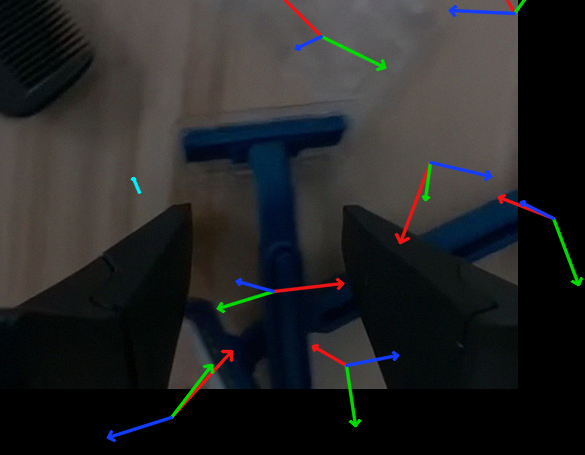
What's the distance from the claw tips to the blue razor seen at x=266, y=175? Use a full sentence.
The distance separating the blue razor seen at x=266, y=175 from the fingertips is 17 mm.

